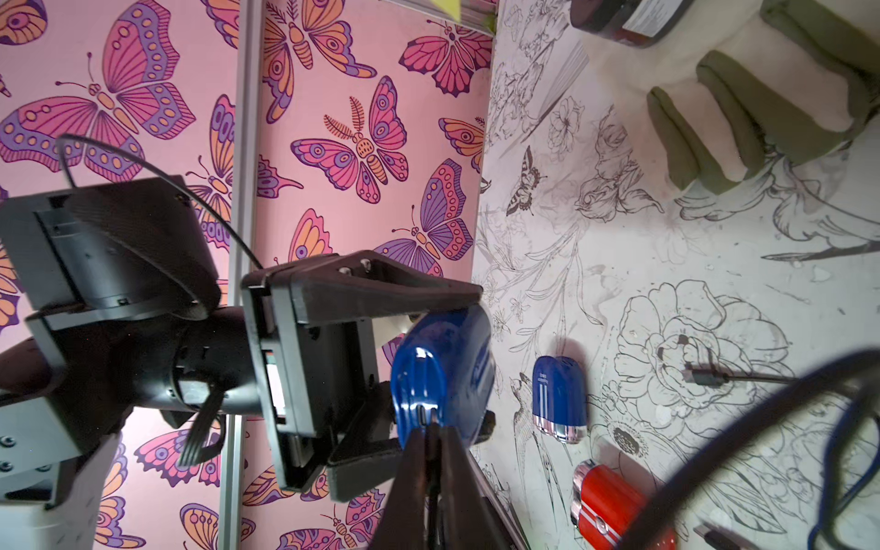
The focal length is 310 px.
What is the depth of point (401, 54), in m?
0.572
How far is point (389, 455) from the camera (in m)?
0.139
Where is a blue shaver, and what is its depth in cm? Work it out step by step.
Pixel: (557, 375)
Opposite edges: (532, 400), (585, 399)
Size in pixels = sqrt((585 - 532)**2 + (400 - 399)**2) = 53 px
Physical size ~ 4.8 cm
Distance from the camera = focal length * physical size / size in pixels = 310 * 4.8 / 53 = 28.1 cm
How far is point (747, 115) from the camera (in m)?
0.180
